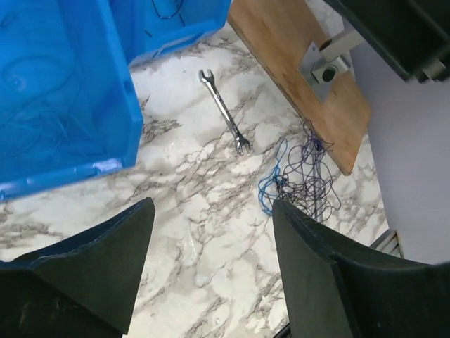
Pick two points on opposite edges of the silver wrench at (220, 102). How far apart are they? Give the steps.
Actual span: about 12.6 cm
Endpoints: (207, 76), (243, 147)
Apparent span = sqrt((243 - 207)^2 + (147 - 76)^2) = 80 px
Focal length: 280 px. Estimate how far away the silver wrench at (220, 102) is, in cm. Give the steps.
Distance from the camera = focal length * actual span / apparent span = 280 * 12.6 / 80 = 44.1 cm
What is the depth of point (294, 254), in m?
0.107
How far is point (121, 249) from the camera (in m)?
0.099
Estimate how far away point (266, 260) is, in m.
0.467
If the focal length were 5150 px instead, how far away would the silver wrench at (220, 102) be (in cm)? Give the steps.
Distance from the camera = focal length * actual span / apparent span = 5150 * 12.6 / 80 = 811.1 cm
